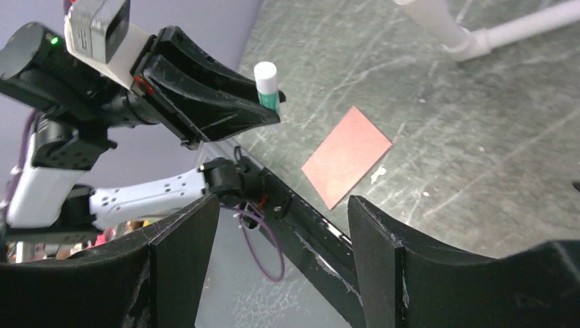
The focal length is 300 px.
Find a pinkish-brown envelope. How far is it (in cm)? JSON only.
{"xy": [355, 146], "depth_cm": 52.5}
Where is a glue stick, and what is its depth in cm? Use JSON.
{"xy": [265, 68], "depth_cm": 25.6}
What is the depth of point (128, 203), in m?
0.514
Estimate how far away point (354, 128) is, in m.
0.531
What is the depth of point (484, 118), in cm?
39.5
